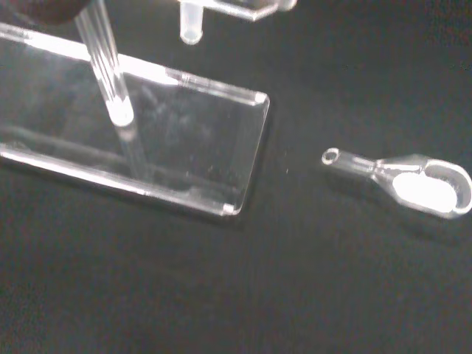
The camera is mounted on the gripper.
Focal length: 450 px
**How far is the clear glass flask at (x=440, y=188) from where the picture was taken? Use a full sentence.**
The camera's distance to the clear glass flask at (x=440, y=188) comes out to 0.319 meters.

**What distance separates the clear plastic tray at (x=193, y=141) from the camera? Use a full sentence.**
From where the picture was taken, the clear plastic tray at (x=193, y=141) is about 0.323 meters away.

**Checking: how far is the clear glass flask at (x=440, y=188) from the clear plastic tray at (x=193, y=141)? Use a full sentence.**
The vector from the clear glass flask at (x=440, y=188) to the clear plastic tray at (x=193, y=141) has a length of 0.177 meters.

